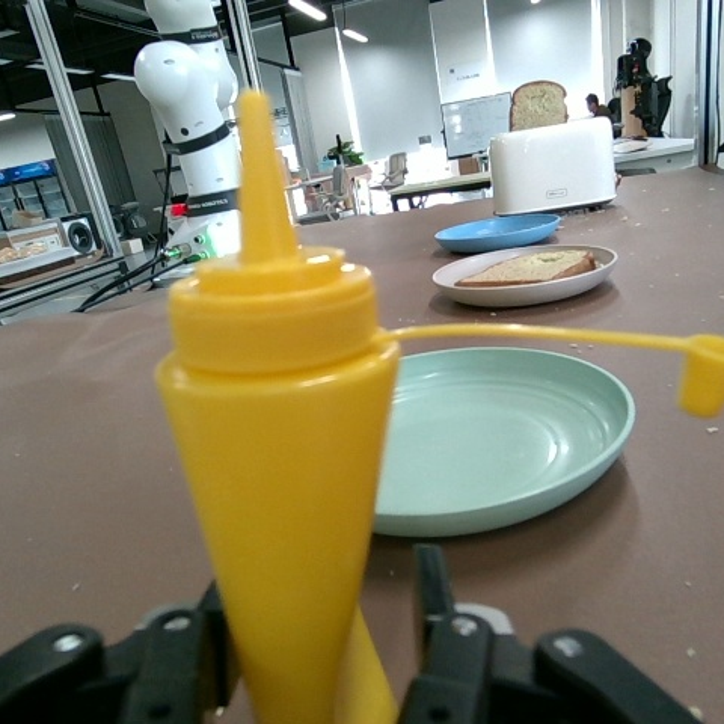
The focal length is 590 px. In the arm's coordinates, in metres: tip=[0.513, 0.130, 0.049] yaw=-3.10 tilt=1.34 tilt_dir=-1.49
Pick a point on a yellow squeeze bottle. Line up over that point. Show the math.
Yellow squeeze bottle: pixel (278, 373)
Where the gripper would land: (376, 721)
Gap right in the image: about 0.012 m (measured parallel to the ground, though from here the point appears left of the landing spot)
Gap up in the image: about -0.059 m (measured parallel to the ground, though from here the point appears above the landing spot)
Image right, in the arm's axes = (cos(yaw), sin(yaw)) = (cos(-3.10), sin(-3.10)) = (-0.999, -0.042)
Image up, in the arm's axes = (-sin(yaw), cos(yaw)) = (0.042, -0.999)
Move = gap right * image right + gap up * image up = 0.012 * (-0.999, -0.042) + (-0.059) * (0.042, -0.999) = (-0.014, 0.058) m
Goal = tip + move = (0.513, 0.130) + (-0.014, 0.058) = (0.499, 0.188) m
Length of the move = sqrt((-0.014)^2 + 0.058^2) = 0.060 m
Lined up before the move (within 0.02 m)? 0.060 >= 0.02, so no
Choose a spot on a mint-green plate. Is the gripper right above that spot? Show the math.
Mint-green plate: pixel (503, 430)
Where the gripper would land: (376, 721)
Gap right in the image: about 0.077 m
Gap up in the image: about 0.171 m
Image right, in the arm's axes = (cos(yaw), sin(yaw)) = (cos(-3.10), sin(-3.10)) = (-0.999, -0.042)
Image up, in the arm's axes = (-sin(yaw), cos(yaw)) = (0.042, -0.999)
Move = gap right * image right + gap up * image up = 0.077 * (-0.999, -0.042) + 0.171 * (0.042, -0.999) = (-0.070, -0.174) m
Goal = tip + move = (0.513, 0.130) + (-0.070, -0.174) = (0.443, -0.044) m
Length of the move = sqrt((-0.070)^2 + (-0.174)^2) = 0.188 m
Lined up (within 0.02 m)? 0.188 >= 0.02, so no
